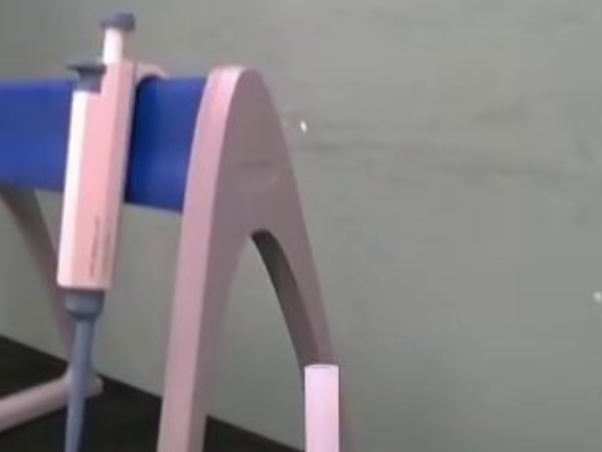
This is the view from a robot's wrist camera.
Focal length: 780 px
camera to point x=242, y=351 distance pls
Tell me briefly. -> In camera coordinates, point x=242, y=351 has a depth of 0.975 m.
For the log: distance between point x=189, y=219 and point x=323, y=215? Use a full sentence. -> The real-world distance between point x=189, y=219 and point x=323, y=215 is approximately 0.475 m.
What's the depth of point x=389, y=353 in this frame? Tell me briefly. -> The z-distance from the camera to point x=389, y=353 is 0.828 m.
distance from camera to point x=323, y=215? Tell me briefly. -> The depth at point x=323, y=215 is 0.844 m.
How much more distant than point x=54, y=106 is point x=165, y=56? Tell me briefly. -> The range offset of point x=165, y=56 beyond point x=54, y=106 is 0.472 m.
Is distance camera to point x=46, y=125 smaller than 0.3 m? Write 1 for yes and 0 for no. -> 0
